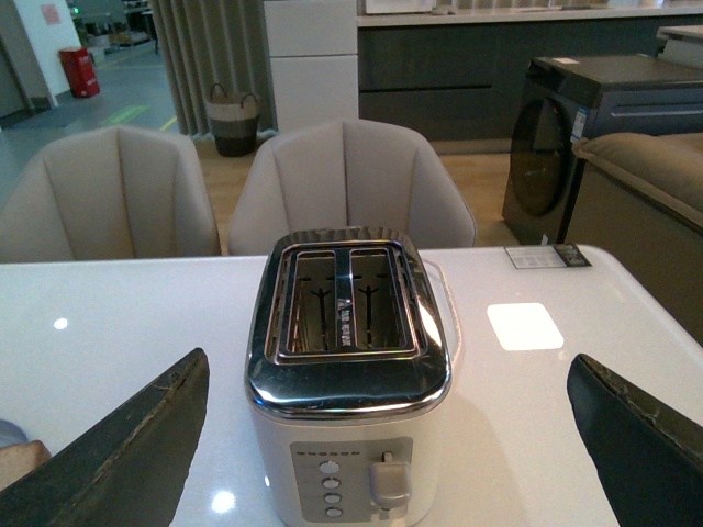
(1) The white card — how wide is it in reality? Use cm. Leave out the unit.
Solution: 9.4
(2) Can you measure the white card at x=525, y=324 to the toaster at x=345, y=361? Use cm. Leave out the unit.
Solution: 41.3
(3) Hey, which is nearer the camera, the bread or the toaster?
Solution: toaster
(4) Checking: how far is the white card from my camera right now? Use cm. Leave out the unit.
Solution: 63.3
